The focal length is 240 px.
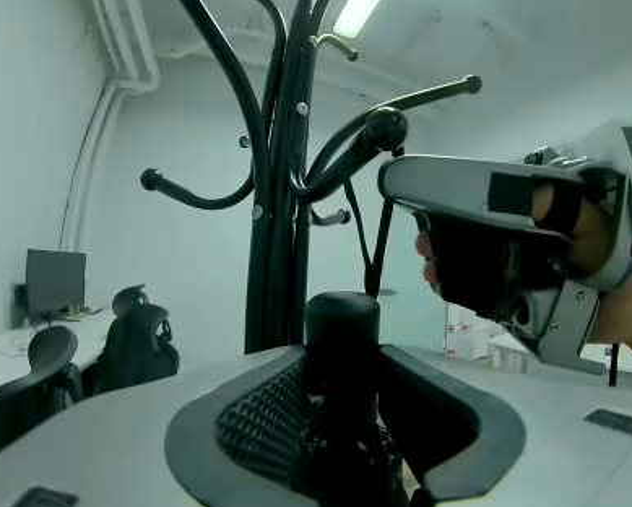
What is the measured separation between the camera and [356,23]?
4.123ft

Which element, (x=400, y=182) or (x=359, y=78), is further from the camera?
(x=359, y=78)

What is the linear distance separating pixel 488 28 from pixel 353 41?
4.767 feet

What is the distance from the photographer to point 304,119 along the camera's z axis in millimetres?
210

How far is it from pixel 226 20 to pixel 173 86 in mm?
882

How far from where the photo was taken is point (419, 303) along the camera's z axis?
113.65 inches

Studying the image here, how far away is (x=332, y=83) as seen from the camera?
8.012 ft

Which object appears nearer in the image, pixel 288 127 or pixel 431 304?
pixel 288 127

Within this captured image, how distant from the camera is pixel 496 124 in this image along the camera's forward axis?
2.116m

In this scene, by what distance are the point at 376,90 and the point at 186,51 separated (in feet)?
7.048

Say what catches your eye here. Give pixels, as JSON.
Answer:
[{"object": "umbrella", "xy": [343, 439]}]

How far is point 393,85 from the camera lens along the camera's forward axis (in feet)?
8.330

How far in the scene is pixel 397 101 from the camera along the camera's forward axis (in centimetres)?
21.1

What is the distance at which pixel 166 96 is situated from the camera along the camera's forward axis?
196.4 centimetres

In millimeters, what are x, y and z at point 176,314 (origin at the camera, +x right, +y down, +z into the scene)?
(-1253, 560, 2070)

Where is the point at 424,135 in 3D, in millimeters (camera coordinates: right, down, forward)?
(1532, -1663, 3022)

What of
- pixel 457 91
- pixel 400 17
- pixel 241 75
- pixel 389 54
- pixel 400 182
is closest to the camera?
pixel 400 182

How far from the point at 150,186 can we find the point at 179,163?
227.6 cm
